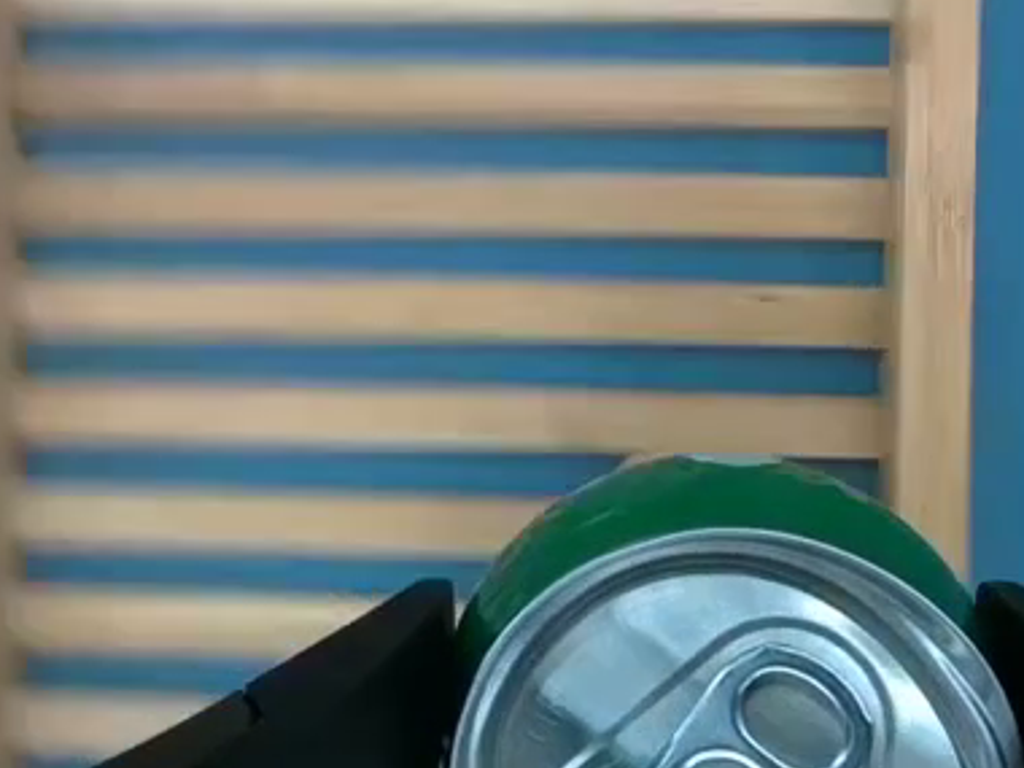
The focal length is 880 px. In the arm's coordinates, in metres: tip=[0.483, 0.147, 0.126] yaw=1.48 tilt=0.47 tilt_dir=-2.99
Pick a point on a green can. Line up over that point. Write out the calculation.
Green can: pixel (739, 747)
Going straight down, the gripper lands at: (719, 625)
Offset right in the image: about 0.002 m
Offset up in the image: about -0.012 m
Image right, in the arm's axes = (cos(yaw), sin(yaw)) = (cos(1.48), sin(1.48)) = (0.091, 0.996)
Image up, in the arm's axes = (-sin(yaw), cos(yaw)) = (-0.996, 0.091)
Move = offset right * image right + offset up * image up = 0.002 * (0.091, 0.996) + (-0.012) * (-0.996, 0.091) = (0.012, 0.001) m
Goal = tip + move = (0.483, 0.147) + (0.012, 0.001) = (0.495, 0.148) m
Length of the move = sqrt(0.012^2 + 0.001^2) = 0.012 m
Already lined up (within 0.02 m)? 0.012 < 0.02, so yes
